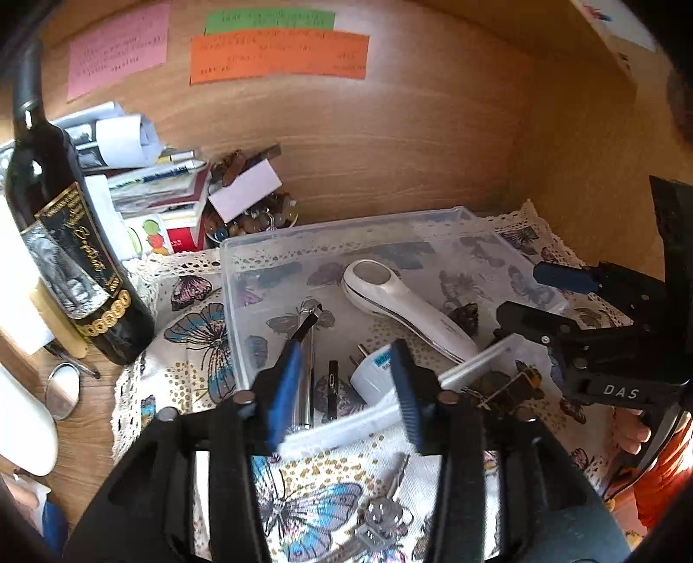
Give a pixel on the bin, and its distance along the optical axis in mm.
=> (347, 227), 230 millimeters
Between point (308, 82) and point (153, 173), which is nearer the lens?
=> point (153, 173)
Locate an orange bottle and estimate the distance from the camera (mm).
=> I can't find the orange bottle in this picture.
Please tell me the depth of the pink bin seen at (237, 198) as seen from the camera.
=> This image doesn't seem to have a pink bin in it.
